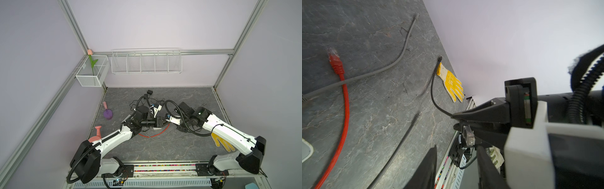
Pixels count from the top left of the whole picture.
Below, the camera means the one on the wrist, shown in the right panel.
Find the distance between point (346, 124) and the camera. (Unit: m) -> Estimated at 0.186 m.
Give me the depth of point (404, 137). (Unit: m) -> Close to 0.273 m.
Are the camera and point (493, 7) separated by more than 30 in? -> No.
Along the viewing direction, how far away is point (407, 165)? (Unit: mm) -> Looks like 259 mm.
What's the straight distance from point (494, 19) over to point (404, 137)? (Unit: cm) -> roughly 60.8 cm
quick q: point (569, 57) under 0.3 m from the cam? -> No.
